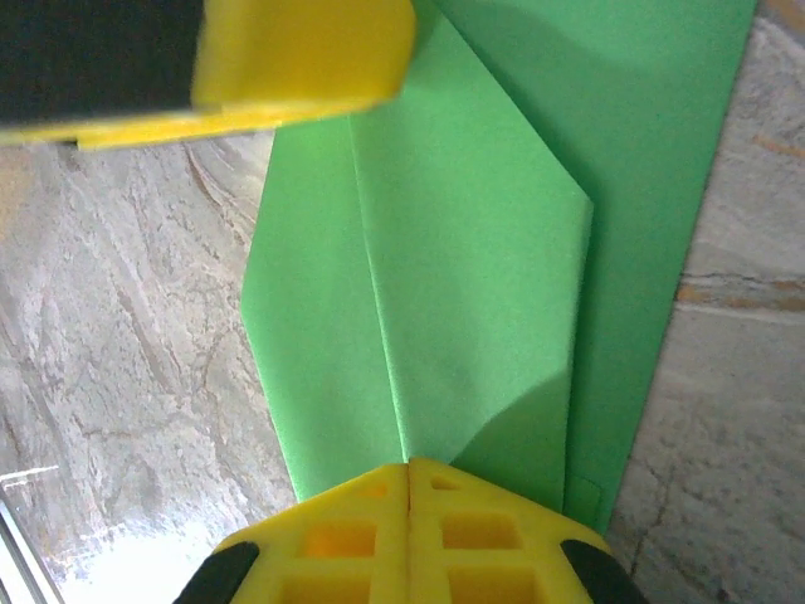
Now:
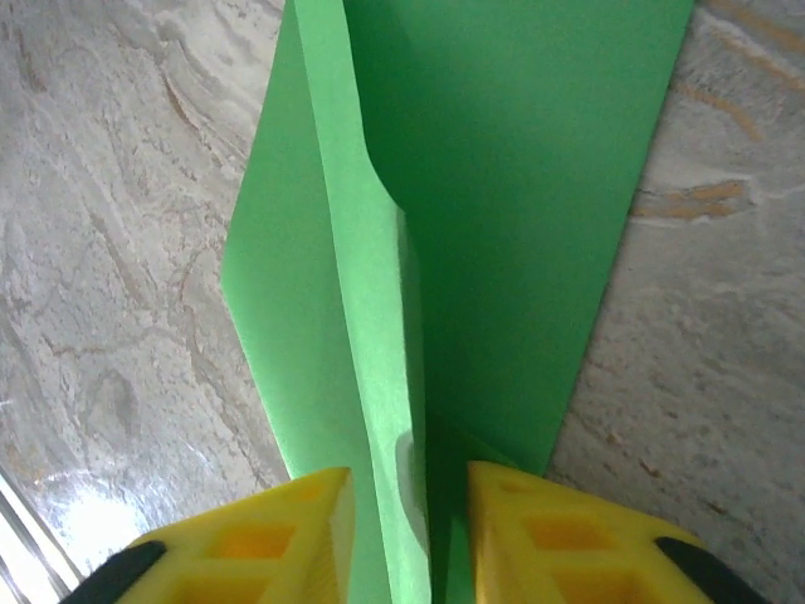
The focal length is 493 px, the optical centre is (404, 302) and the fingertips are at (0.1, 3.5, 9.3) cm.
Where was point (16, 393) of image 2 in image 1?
[49, 472]
